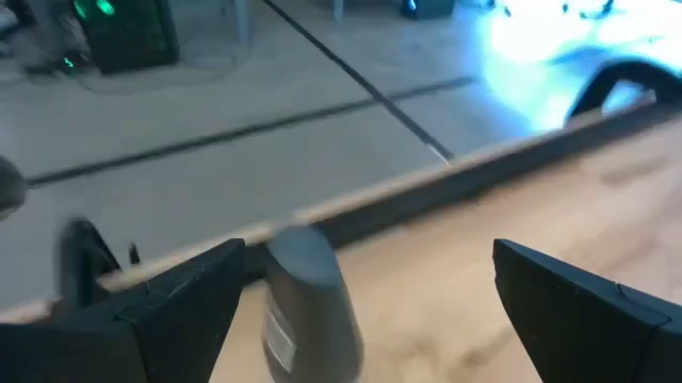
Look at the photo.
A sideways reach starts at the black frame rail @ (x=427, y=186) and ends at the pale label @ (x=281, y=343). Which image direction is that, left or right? left
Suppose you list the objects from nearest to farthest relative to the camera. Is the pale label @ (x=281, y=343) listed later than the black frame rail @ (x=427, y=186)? no
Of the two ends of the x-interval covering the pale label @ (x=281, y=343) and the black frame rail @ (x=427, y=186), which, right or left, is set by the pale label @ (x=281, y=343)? left
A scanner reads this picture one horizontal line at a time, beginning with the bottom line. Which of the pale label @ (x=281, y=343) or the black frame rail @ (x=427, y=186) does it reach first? the pale label
